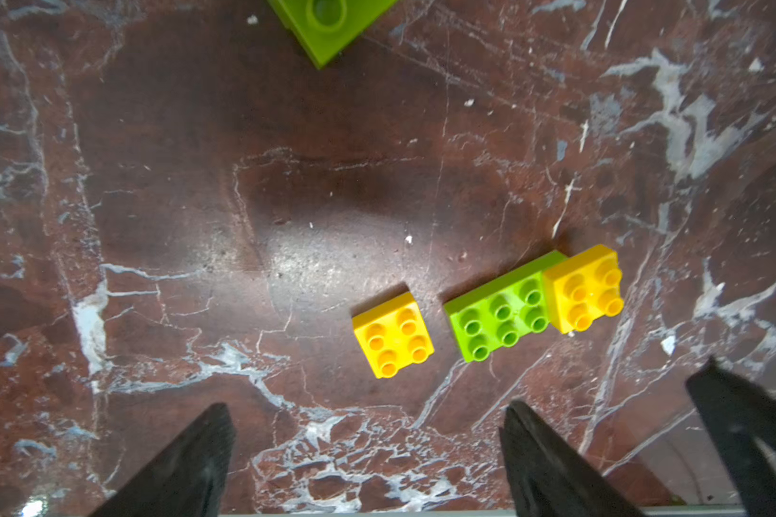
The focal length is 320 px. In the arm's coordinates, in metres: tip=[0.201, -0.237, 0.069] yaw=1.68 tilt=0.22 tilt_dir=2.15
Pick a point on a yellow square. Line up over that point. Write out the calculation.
Yellow square: at (585, 288)
Spot straight below the gripper: (342, 303)
Gap right in the image: about 0.111 m
Gap up in the image: about 0.008 m
Image right, in the arm's axes = (cos(yaw), sin(yaw)) = (cos(1.68), sin(1.68)) = (-0.109, 0.994)
Image up, in the arm's axes = (-sin(yaw), cos(yaw)) = (-0.994, -0.109)
Move = gap right * image right + gap up * image up = 0.111 * (-0.109, 0.994) + 0.008 * (-0.994, -0.109) = (-0.020, 0.109) m
Target = tip + move = (0.201, -0.237) + (-0.020, 0.109) = (0.181, -0.128) m
Length of the move = sqrt((-0.020)^2 + 0.109^2) = 0.111 m
Lined up before moving (within 0.02 m)? 0.111 >= 0.02, so no
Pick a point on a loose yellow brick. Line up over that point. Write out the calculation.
Loose yellow brick: at (393, 337)
Spot straight below the gripper: (342, 303)
Gap right in the image: about 0.023 m
Gap up in the image: about -0.014 m
Image right, in the arm's axes = (cos(yaw), sin(yaw)) = (cos(1.68), sin(1.68)) = (-0.109, 0.994)
Image up, in the arm's axes = (-sin(yaw), cos(yaw)) = (-0.994, -0.109)
Move = gap right * image right + gap up * image up = 0.023 * (-0.109, 0.994) + (-0.014) * (-0.994, -0.109) = (0.011, 0.024) m
Target = tip + move = (0.201, -0.237) + (0.011, 0.024) = (0.212, -0.213) m
Length of the move = sqrt(0.011^2 + 0.024^2) = 0.026 m
Lined up before moving (within 0.02 m)? 0.026 >= 0.02, so no
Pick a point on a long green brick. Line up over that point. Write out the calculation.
Long green brick: at (497, 319)
Spot straight below the gripper: (342, 303)
Gap right in the image: about 0.073 m
Gap up in the image: about -0.007 m
Image right, in the arm's axes = (cos(yaw), sin(yaw)) = (cos(1.68), sin(1.68)) = (-0.109, 0.994)
Image up, in the arm's axes = (-sin(yaw), cos(yaw)) = (-0.994, -0.109)
Move = gap right * image right + gap up * image up = 0.073 * (-0.109, 0.994) + (-0.007) * (-0.994, -0.109) = (-0.001, 0.073) m
Target = tip + move = (0.201, -0.237) + (-0.001, 0.073) = (0.200, -0.164) m
Length of the move = sqrt((-0.001)^2 + 0.073^2) = 0.073 m
Lined up before moving (within 0.02 m)? 0.073 >= 0.02, so no
